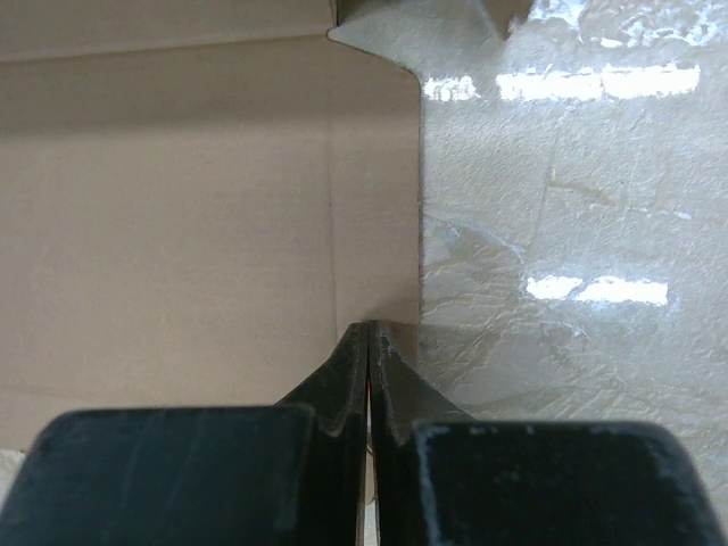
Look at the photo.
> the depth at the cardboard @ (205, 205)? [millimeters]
155 mm
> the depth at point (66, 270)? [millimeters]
176 mm
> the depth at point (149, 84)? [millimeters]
148 mm
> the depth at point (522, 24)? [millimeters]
120 mm
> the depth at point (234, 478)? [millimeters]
31 mm
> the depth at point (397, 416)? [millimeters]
74 mm
